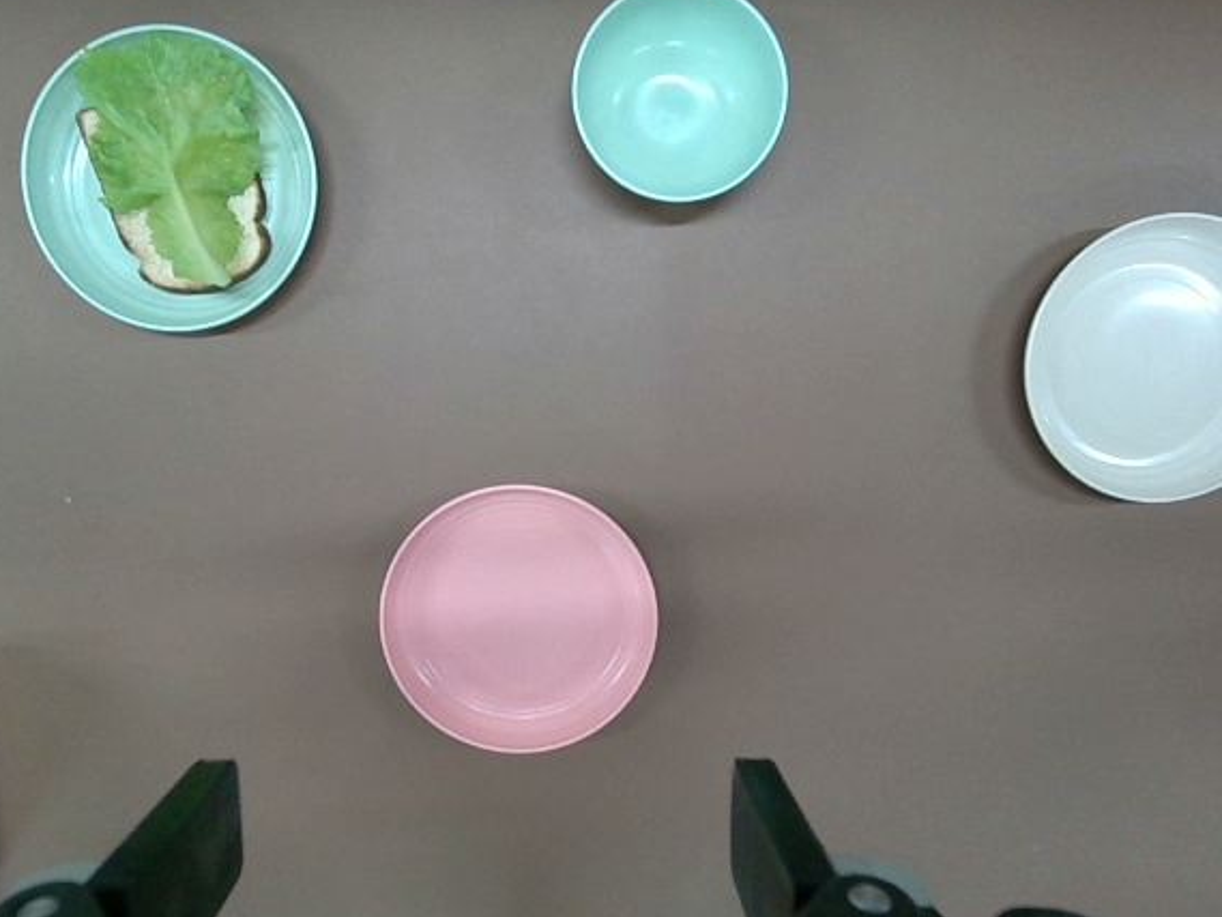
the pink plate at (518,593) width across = 0.196 m
